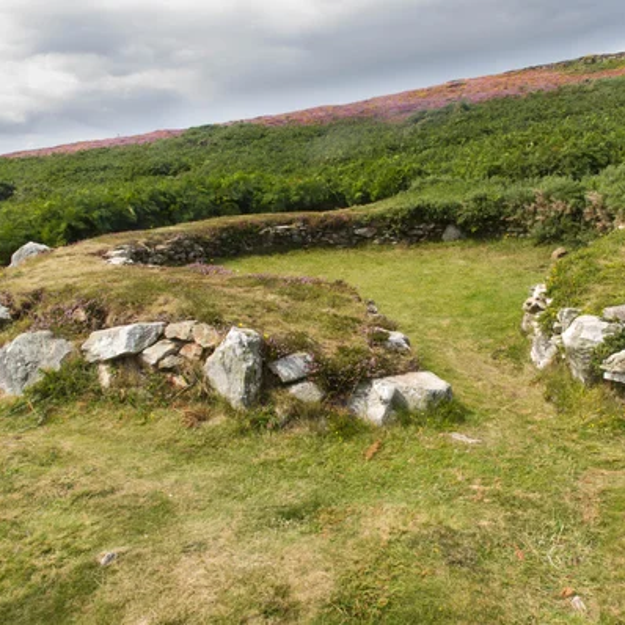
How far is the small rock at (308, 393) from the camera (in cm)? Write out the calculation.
Endpoints: (287, 389), (324, 394)
Real size ≈ 40.9 cm
Size in the image = √((324 − 287)² + (394 − 389)²) = 37 px
Focal length ≈ 510 px
Distance = focal length × real size ÷ size in the image = 510 × 40.9 ÷ 37 = 563.8 cm
